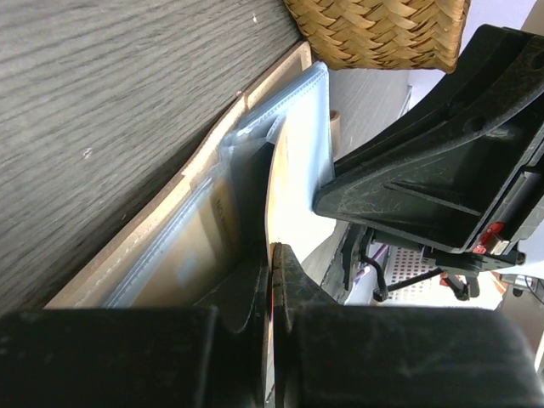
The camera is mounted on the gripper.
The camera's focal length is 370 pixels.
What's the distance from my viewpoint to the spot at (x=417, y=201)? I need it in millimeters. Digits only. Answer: 183
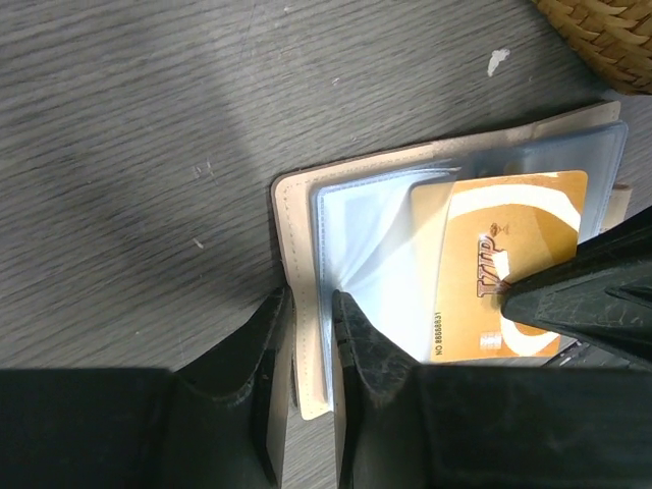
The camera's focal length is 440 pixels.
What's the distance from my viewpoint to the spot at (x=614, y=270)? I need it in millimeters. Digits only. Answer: 141
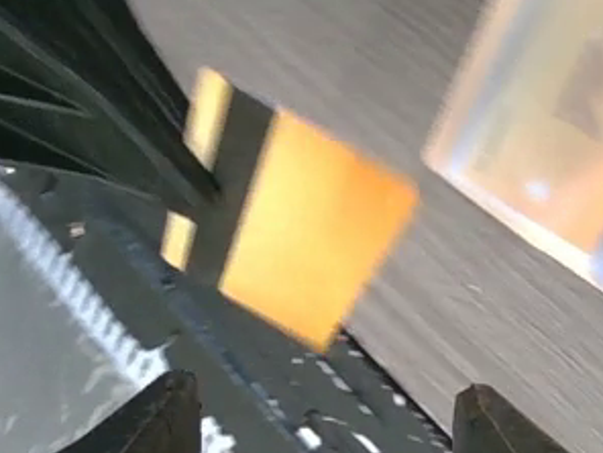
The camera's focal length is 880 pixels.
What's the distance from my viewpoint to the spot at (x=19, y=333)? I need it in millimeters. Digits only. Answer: 551
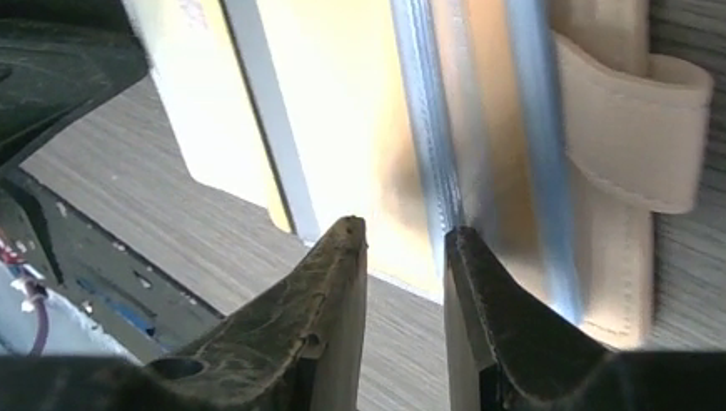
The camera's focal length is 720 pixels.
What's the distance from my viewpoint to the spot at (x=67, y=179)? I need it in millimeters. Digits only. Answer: 366
